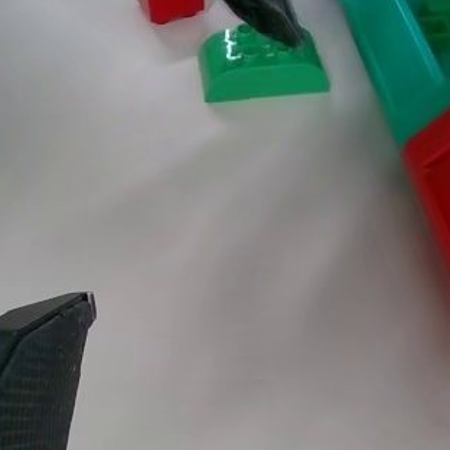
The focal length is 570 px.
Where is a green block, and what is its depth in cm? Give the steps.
Pixel: (245, 65)
Edges: (201, 66), (317, 55)
Size in the image = √((317 − 201)² + (66 − 55)²) = 117 px
True size ≈ 5.8 cm
Depth = focal length × true size / size in the image = 570 × 5.8 / 117 = 28.3 cm
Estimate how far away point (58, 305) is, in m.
0.090
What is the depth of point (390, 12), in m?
0.263
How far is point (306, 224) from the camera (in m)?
0.247
